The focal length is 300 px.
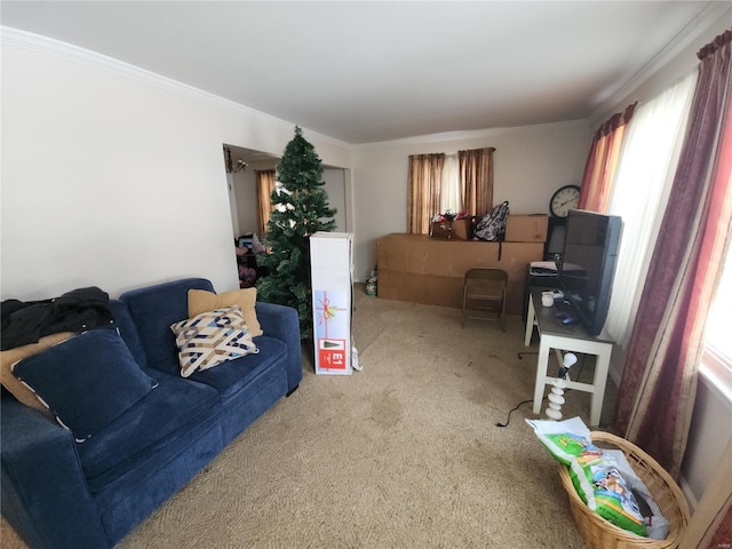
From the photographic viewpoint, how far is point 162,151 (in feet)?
6.88

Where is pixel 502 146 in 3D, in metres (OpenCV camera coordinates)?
(1.81, -1.69, 3.90)

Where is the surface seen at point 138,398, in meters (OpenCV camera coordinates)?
(-1.11, 0.61, 1.45)

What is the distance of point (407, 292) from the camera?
4.20 metres

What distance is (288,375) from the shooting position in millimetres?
2160

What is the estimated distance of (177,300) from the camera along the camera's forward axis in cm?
198

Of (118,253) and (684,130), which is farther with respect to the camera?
(118,253)

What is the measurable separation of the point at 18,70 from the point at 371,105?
222cm

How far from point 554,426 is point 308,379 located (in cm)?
172

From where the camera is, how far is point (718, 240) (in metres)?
1.20

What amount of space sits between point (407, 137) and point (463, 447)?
3855 mm

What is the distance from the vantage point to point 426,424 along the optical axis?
6.28 ft

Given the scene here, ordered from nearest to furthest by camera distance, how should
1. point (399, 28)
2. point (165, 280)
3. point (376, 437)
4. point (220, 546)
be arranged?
point (220, 546)
point (399, 28)
point (376, 437)
point (165, 280)

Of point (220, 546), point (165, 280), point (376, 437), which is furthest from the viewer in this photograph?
point (165, 280)

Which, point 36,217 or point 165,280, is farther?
point 165,280

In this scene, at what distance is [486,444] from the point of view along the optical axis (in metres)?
1.74

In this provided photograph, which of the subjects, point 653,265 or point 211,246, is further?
point 211,246

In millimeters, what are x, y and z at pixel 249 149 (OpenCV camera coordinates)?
(-1098, -1184, 2791)

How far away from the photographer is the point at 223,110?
8.17 feet

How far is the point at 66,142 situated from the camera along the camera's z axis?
1648 mm

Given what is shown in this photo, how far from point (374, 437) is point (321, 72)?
7.86ft

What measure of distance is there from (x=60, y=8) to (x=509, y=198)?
168 inches

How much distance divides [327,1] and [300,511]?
7.60 ft
